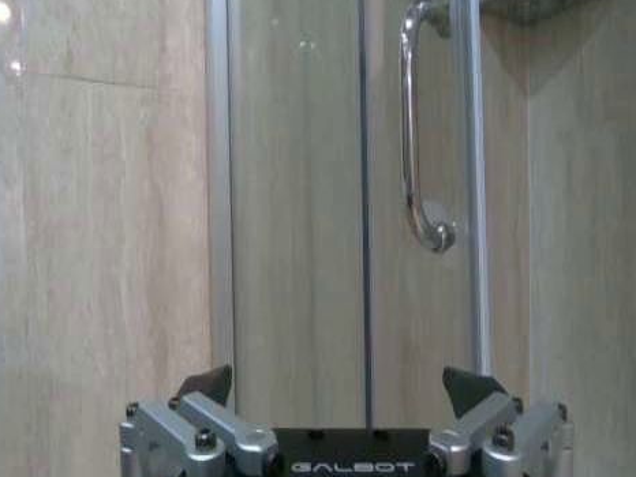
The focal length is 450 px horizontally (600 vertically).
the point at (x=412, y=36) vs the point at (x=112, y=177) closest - the point at (x=412, y=36)
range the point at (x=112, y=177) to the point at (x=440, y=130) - 512 millimeters
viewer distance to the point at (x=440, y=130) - 360 millimeters
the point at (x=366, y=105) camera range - 416 millimeters
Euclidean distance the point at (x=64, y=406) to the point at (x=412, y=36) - 609 millimeters
